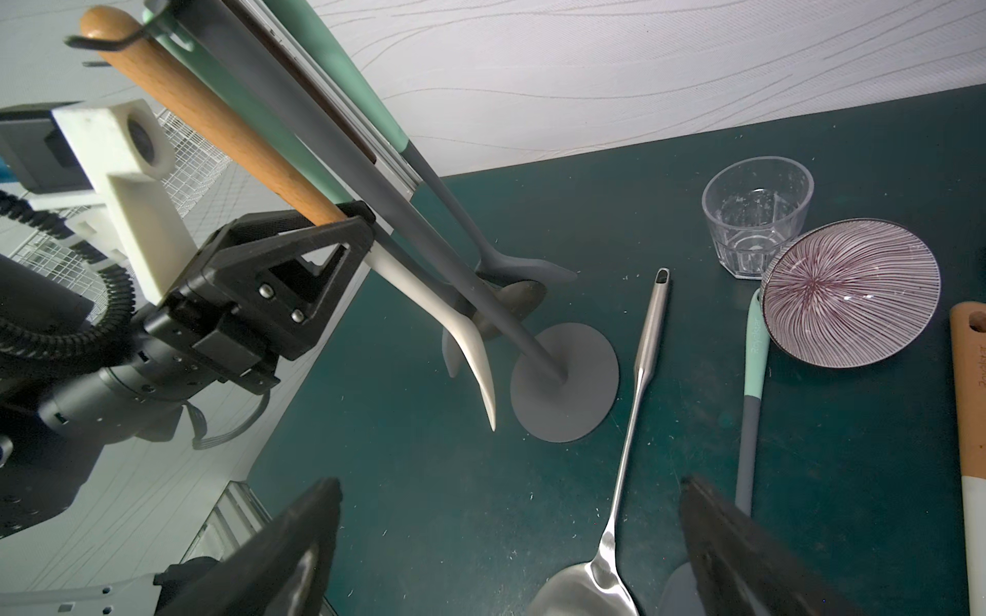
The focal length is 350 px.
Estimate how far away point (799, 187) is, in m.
0.32
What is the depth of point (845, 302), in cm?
27.8
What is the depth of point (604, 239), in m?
0.50
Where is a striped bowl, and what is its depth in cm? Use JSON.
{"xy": [850, 285], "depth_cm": 27.4}
